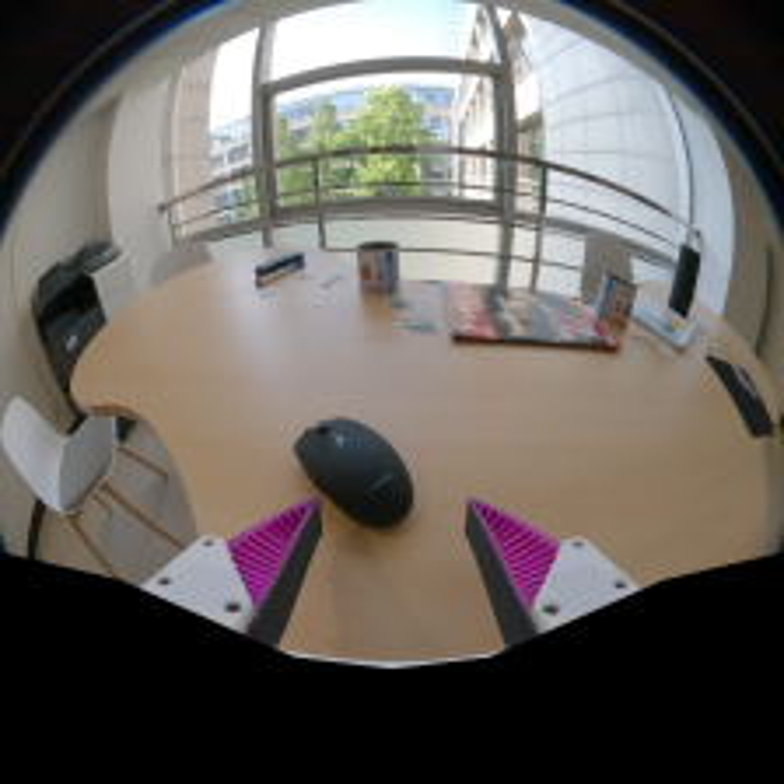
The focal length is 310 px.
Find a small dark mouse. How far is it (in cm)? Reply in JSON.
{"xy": [362, 470], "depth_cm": 20.0}
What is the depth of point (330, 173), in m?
1.424
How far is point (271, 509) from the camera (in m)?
0.213
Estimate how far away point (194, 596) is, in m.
0.060
